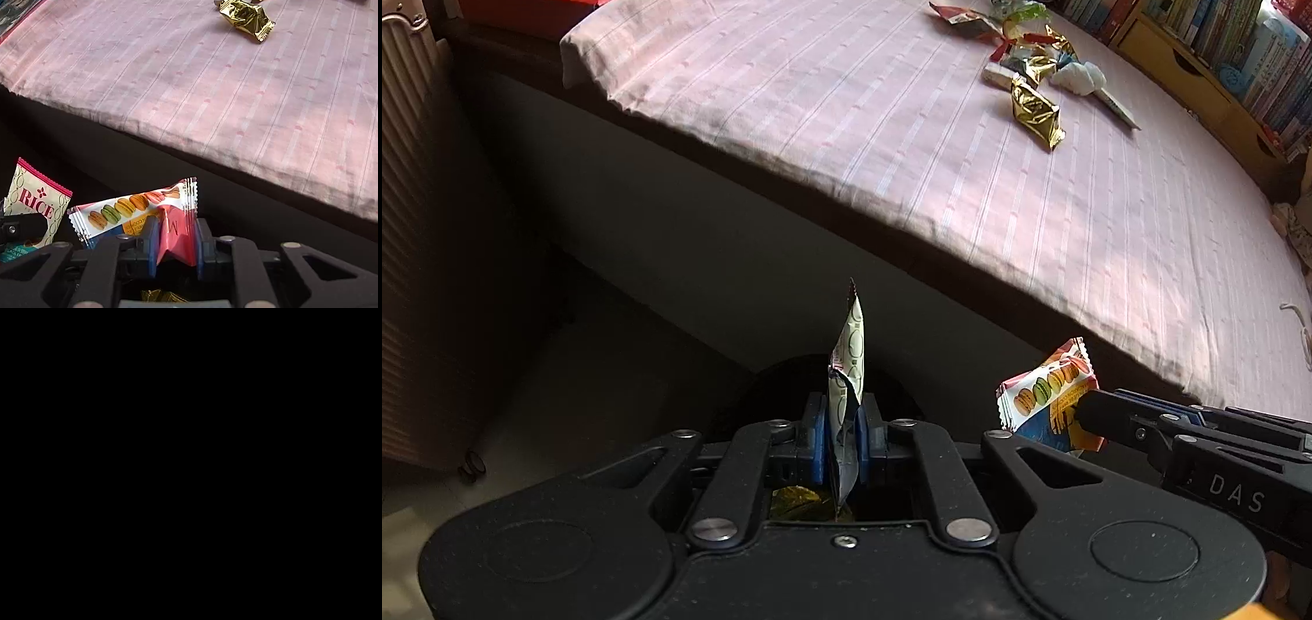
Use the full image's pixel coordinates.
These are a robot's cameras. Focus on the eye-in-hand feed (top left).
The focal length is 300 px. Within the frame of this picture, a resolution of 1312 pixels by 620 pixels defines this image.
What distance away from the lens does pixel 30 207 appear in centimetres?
21.7

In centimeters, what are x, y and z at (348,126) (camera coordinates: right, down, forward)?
(14.0, -2.4, 23.2)

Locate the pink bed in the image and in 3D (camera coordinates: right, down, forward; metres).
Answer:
(297, 97), at (0.101, -0.051, 0.258)

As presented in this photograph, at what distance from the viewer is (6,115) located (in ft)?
2.186

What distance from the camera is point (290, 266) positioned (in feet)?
0.254

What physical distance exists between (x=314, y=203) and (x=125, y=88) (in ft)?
0.728

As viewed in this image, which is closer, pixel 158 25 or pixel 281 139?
pixel 281 139

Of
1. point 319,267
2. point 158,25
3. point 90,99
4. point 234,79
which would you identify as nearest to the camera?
point 319,267

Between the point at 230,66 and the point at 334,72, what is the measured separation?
4.26 inches

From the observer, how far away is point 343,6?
12.24 inches

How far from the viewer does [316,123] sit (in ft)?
0.790

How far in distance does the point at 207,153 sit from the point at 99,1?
1.179ft

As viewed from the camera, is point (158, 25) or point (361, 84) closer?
point (361, 84)

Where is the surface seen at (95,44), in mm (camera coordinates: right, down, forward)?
(-126, -148, 369)

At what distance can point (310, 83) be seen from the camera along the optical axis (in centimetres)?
26.3

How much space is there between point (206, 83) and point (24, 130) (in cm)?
67.8

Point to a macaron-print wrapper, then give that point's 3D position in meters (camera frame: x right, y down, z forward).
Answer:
(135, 212), at (-0.030, 0.032, 0.161)

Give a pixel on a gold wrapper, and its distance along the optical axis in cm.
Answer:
[162, 295], 53.0 cm

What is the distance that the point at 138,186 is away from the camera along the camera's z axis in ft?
2.251

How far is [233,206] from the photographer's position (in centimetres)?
45.5

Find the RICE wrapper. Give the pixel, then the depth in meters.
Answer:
(38, 201), 0.222 meters
